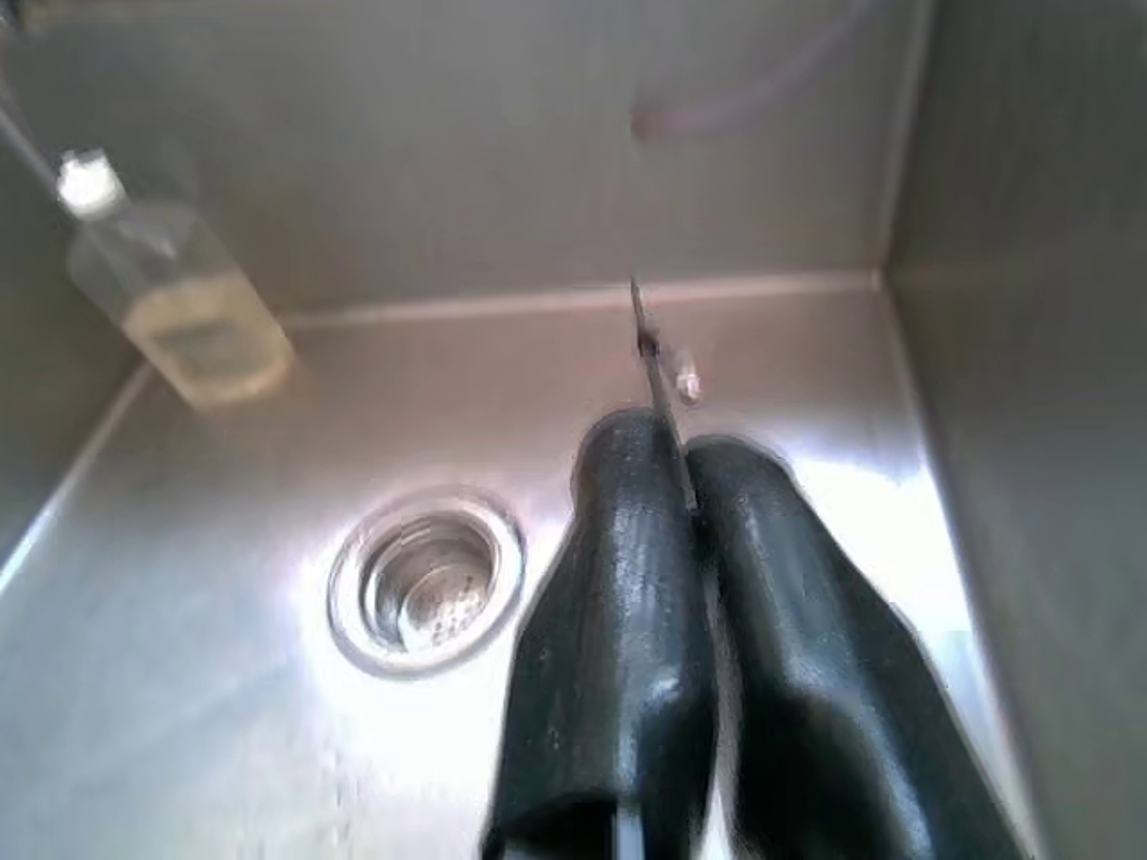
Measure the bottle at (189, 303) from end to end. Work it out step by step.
Real span ≈ 16.6 cm
Edges: (62, 168), (269, 389)
Span in pixels = sqrt((269 - 62)^2 + (389 - 168)^2) = 303 px
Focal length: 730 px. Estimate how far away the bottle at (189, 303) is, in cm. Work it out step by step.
Depth = focal length * real span / span in pixels = 730 * 16.6 / 303 = 40.0 cm
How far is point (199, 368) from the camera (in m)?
0.46
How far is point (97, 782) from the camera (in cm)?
33.8
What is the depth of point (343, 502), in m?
0.42
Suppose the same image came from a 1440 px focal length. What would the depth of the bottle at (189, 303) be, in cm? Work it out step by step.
Depth = focal length * real span / span in pixels = 1440 * 16.6 / 303 = 78.9 cm
